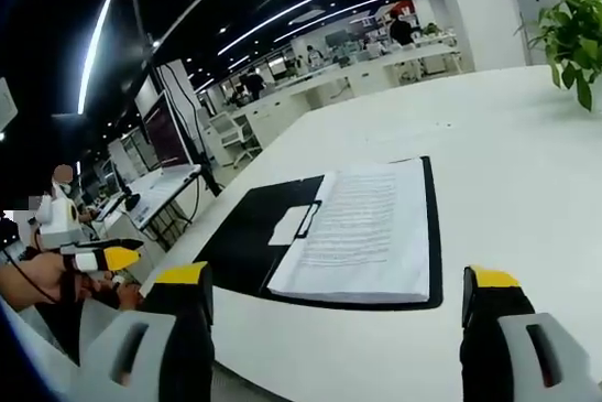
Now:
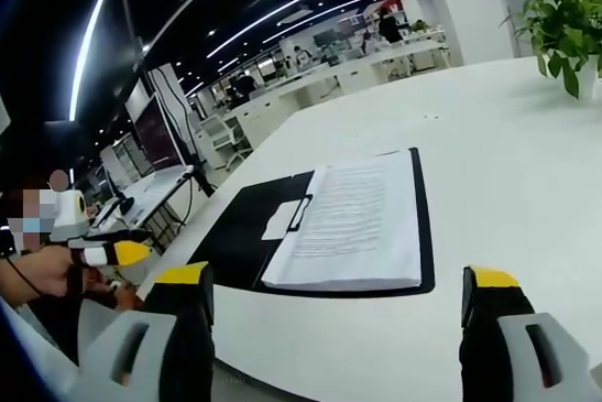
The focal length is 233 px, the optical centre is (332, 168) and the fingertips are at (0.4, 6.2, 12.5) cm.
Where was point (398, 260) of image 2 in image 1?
[407, 273]
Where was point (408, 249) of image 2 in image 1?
[418, 262]
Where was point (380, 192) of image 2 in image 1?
[390, 201]
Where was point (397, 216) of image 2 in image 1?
[408, 227]
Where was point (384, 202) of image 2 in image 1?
[394, 212]
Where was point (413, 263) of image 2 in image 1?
[422, 277]
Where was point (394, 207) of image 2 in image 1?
[404, 218]
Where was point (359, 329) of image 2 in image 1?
[364, 342]
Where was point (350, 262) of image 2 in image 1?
[359, 274]
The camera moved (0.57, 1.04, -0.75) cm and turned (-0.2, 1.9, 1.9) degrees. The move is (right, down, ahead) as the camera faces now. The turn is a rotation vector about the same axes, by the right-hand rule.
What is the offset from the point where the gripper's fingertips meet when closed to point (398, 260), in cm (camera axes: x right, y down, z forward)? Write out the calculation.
Same point in image 1: (407, 273)
Lens distortion: too large to triangulate
Estimated depth ≈ 24.8 cm
Right of the camera ≈ 7.6 cm
Down from the camera ≈ 10.7 cm
Offset = (right, down, depth) - fingertips = (7.6, 10.7, 24.8) - (0.4, 6.2, 12.5) = (7.2, 4.5, 12.3) cm
Between the fingers? no
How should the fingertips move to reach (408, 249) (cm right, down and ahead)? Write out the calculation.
Same point in image 1: (418, 262)
Lens distortion: too large to triangulate
Estimated depth ≈ 25.5 cm
Right of the camera ≈ 9.1 cm
Down from the camera ≈ 9.6 cm
Offset = (right, down, depth) - fingertips = (9.1, 9.6, 25.5) - (0.4, 6.2, 12.5) = (8.7, 3.4, 13.0) cm
Between the fingers? no
